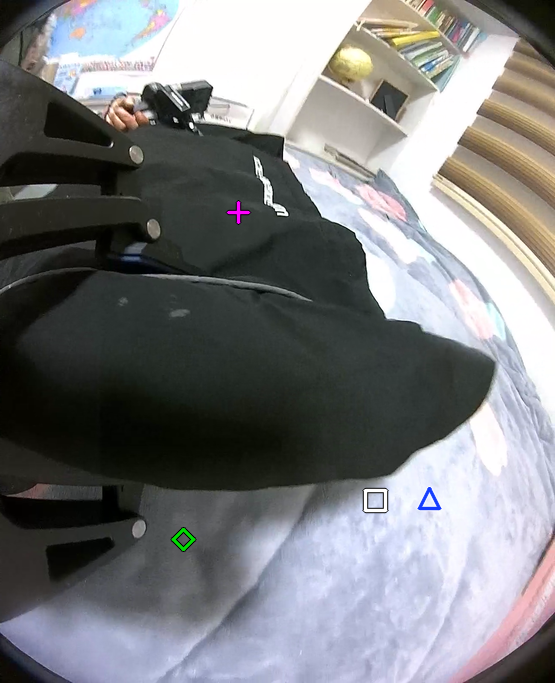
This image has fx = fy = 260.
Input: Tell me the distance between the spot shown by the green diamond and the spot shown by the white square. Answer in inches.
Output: 5.4 inches.
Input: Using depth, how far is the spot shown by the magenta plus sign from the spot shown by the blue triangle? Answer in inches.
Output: 11.3 inches.
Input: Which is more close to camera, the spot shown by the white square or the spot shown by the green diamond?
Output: The spot shown by the green diamond.
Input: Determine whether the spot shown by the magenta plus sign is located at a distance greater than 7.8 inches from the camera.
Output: No.
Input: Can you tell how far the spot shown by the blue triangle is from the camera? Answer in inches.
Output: 7.0 inches.
